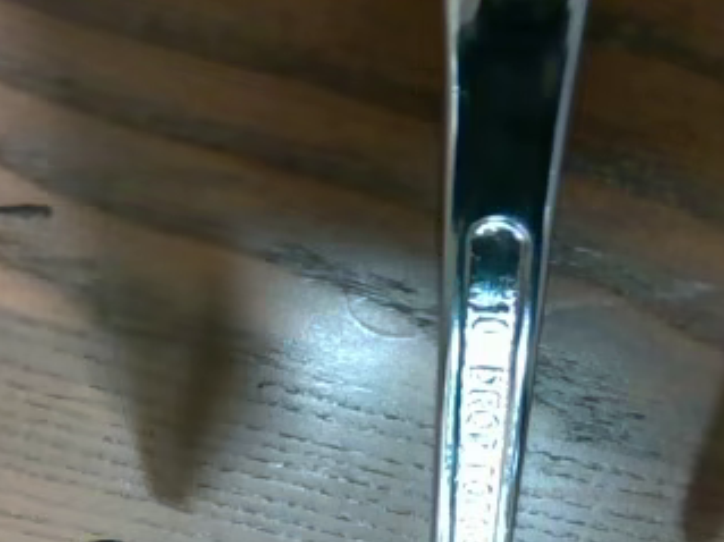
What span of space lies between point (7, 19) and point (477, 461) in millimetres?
71

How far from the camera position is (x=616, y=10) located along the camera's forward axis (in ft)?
0.225

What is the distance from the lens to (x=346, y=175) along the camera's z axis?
0.263 ft

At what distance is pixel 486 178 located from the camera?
7.4cm

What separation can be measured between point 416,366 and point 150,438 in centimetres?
3.9

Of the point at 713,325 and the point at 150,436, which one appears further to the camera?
the point at 150,436

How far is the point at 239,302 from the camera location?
8.9cm

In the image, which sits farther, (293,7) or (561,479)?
(561,479)

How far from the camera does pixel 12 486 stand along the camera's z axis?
11.0 centimetres

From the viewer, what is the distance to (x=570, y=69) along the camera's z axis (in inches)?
2.75

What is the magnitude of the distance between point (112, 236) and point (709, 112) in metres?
0.066

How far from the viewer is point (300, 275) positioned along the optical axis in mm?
86

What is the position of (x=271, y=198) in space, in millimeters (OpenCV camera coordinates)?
(-10, -8, 83)

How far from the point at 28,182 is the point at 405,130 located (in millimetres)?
43

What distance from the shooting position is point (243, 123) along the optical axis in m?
0.079

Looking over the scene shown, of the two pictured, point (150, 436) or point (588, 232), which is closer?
point (588, 232)

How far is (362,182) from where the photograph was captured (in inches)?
3.15

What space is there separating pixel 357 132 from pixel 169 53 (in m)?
0.020

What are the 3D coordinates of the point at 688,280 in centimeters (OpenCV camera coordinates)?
(3.6, 0.1, 7.9)

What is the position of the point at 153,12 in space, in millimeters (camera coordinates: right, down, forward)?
(-20, -25, 76)
